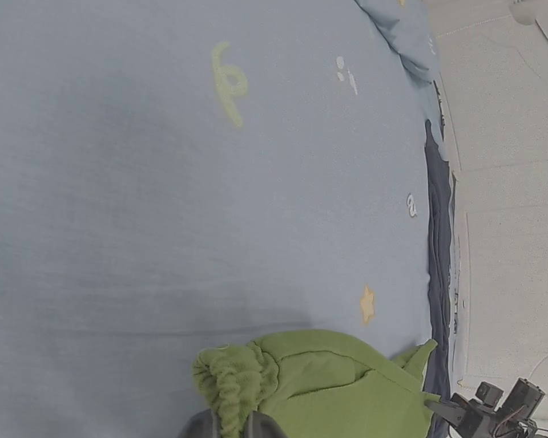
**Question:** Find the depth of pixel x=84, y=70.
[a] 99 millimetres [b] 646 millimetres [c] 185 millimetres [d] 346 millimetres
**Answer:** [a] 99 millimetres

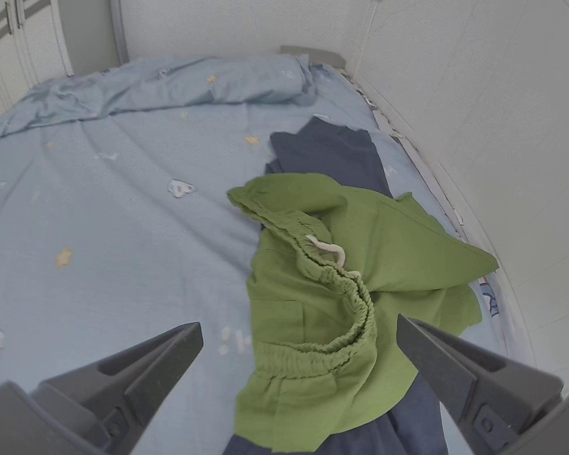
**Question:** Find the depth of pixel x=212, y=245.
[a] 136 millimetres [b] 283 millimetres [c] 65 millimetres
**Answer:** [b] 283 millimetres

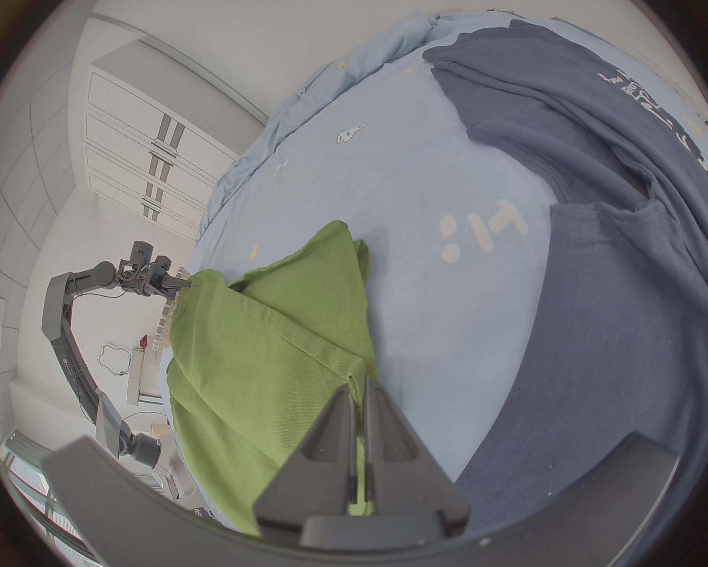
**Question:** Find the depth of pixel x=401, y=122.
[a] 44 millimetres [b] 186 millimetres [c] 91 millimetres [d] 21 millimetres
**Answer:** [b] 186 millimetres

